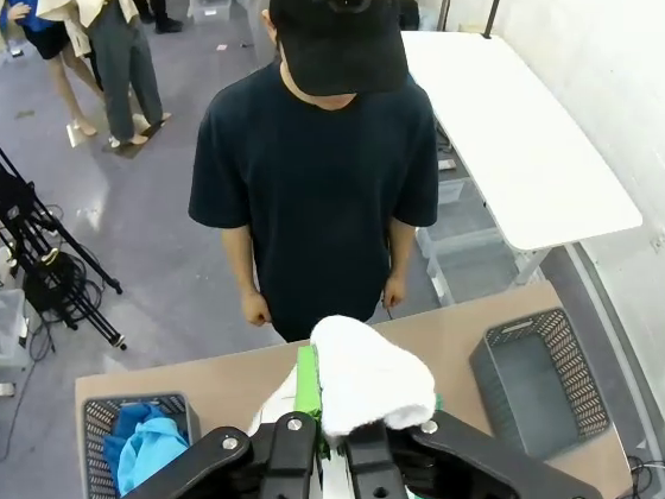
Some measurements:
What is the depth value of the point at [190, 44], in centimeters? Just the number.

321.9

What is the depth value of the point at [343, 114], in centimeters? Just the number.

67.2

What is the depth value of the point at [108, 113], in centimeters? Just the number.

218.4

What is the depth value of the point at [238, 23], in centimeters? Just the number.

344.8

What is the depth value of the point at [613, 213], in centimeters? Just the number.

119.5

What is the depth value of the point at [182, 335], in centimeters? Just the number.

182.2

